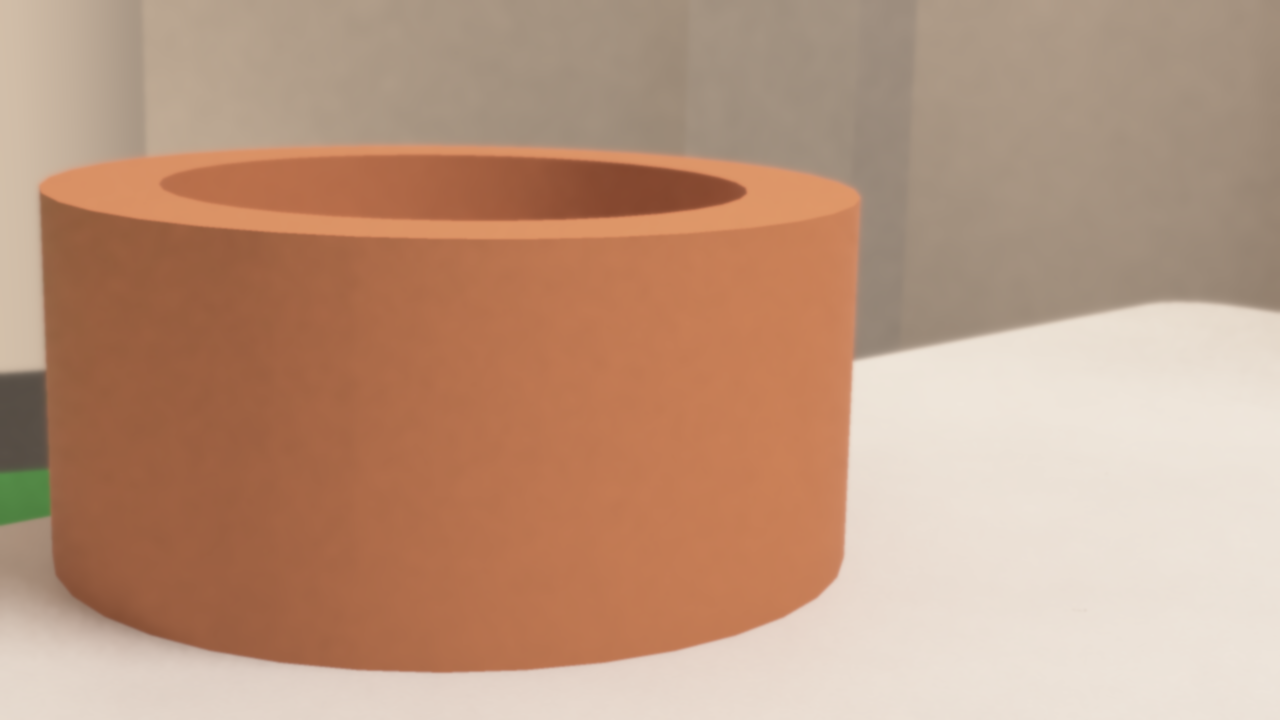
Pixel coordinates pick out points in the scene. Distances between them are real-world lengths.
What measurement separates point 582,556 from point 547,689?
15mm

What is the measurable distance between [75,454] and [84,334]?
16 mm

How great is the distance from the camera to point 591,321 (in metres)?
0.21

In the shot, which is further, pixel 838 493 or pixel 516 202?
pixel 516 202

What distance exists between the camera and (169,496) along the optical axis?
0.723ft

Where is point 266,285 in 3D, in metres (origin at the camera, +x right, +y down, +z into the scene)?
(-0.040, -0.008, 0.210)

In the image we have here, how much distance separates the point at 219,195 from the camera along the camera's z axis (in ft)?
0.90

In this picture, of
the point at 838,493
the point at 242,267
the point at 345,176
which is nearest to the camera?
the point at 242,267

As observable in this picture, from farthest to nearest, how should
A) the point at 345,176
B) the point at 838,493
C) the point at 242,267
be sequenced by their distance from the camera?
the point at 345,176, the point at 838,493, the point at 242,267

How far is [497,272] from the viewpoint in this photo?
0.21m

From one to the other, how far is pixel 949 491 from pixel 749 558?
0.07m

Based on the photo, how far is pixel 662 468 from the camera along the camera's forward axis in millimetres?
219

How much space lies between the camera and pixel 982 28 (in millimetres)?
3719

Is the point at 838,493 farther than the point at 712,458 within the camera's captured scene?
Yes

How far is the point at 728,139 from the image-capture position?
128.26 inches

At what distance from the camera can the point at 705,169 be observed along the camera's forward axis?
282 mm

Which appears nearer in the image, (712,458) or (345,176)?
(712,458)

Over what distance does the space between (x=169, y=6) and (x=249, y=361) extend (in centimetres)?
533.4

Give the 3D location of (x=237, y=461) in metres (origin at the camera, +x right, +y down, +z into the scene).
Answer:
(-0.044, 0.011, 0.215)

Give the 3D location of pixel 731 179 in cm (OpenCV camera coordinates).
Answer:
(1.3, -2.5, 27.0)

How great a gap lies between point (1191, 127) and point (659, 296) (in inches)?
134.92

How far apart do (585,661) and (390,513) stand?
28mm

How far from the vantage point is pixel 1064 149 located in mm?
3643
